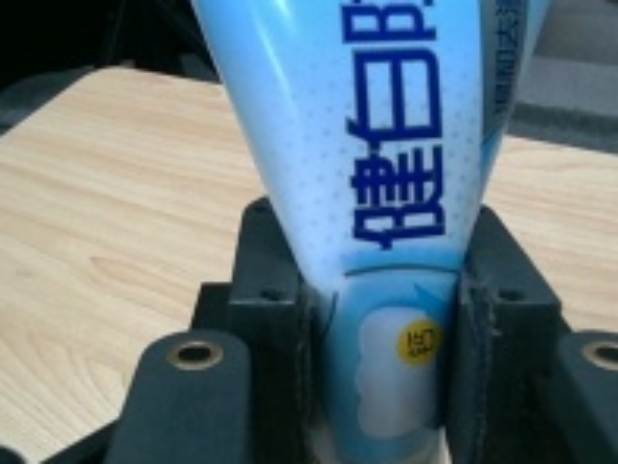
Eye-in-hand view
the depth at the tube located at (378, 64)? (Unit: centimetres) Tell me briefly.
The tube located at (378, 64) lies at roughly 7.4 cm from the camera.

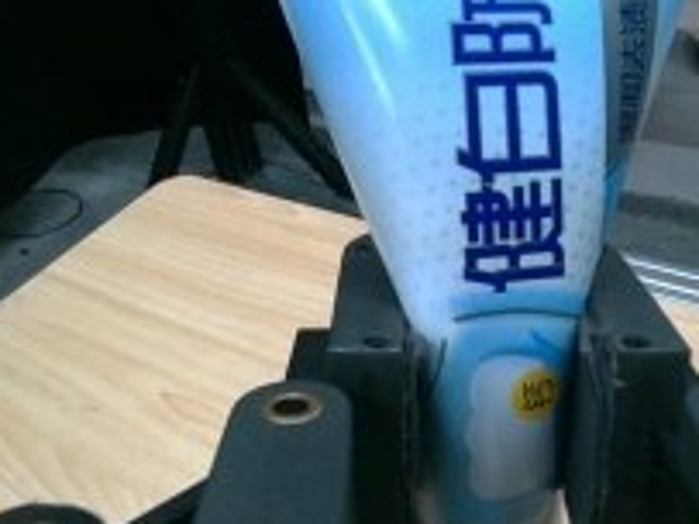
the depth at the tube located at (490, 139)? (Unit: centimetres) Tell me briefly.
The tube located at (490, 139) lies at roughly 7.5 cm from the camera.

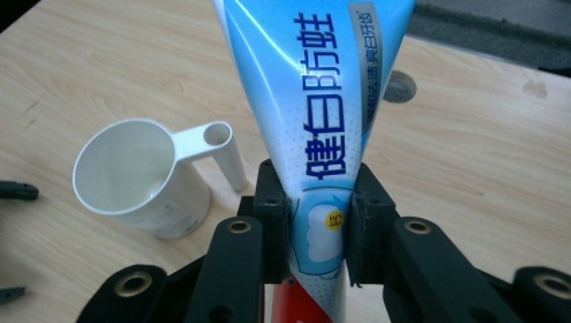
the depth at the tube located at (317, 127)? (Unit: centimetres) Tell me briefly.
The tube located at (317, 127) lies at roughly 7.6 cm from the camera.

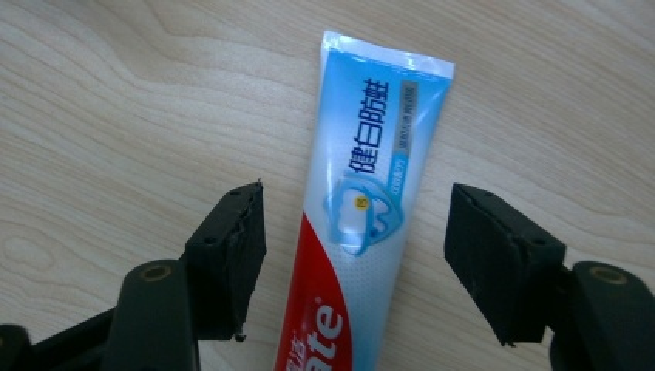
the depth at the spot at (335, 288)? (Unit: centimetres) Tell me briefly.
The spot at (335, 288) lies at roughly 12.2 cm from the camera.

